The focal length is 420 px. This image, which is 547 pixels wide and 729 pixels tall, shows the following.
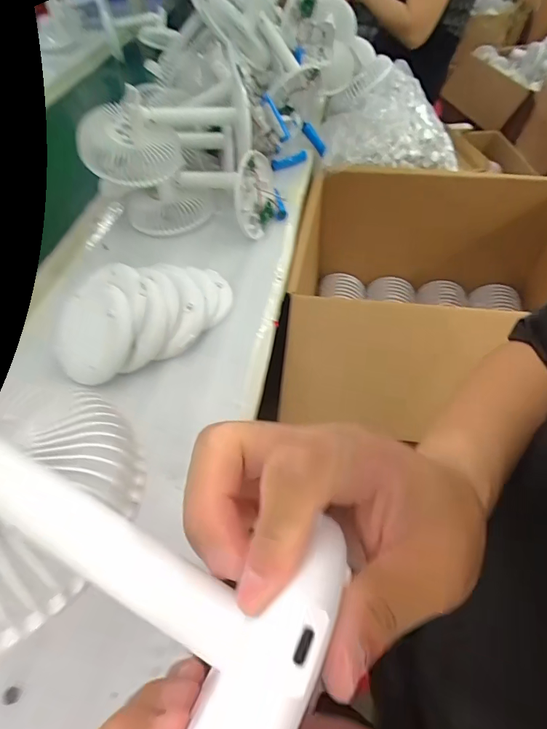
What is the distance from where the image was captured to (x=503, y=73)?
185.3cm

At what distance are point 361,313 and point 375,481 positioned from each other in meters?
0.415

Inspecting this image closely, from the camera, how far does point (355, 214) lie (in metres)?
0.835

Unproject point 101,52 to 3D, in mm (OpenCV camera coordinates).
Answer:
(-542, -985, 1324)

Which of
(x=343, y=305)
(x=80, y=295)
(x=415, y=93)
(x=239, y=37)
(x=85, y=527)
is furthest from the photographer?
(x=415, y=93)

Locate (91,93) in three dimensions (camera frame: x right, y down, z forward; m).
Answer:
(-0.599, -0.891, 1.380)

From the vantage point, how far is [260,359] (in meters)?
0.472

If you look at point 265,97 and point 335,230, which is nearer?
point 265,97

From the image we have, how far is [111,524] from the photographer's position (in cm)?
13.7

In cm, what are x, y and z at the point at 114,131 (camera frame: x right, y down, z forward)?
(-20.9, -30.6, 55.1)

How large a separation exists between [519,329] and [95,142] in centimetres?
54.2

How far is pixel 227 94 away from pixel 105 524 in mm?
647

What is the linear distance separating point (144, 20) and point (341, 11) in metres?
0.714

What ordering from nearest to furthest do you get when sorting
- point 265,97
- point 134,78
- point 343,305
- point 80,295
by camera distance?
point 80,295
point 343,305
point 265,97
point 134,78

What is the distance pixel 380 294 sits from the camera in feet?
3.203

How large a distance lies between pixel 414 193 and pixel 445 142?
0.188 m

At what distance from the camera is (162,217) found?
0.615 m

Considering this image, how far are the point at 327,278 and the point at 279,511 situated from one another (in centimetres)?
90.2

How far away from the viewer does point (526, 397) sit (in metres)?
0.274

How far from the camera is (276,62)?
0.721 meters

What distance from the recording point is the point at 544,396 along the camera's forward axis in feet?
0.885

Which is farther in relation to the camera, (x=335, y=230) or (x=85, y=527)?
(x=335, y=230)

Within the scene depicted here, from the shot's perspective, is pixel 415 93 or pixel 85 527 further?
pixel 415 93
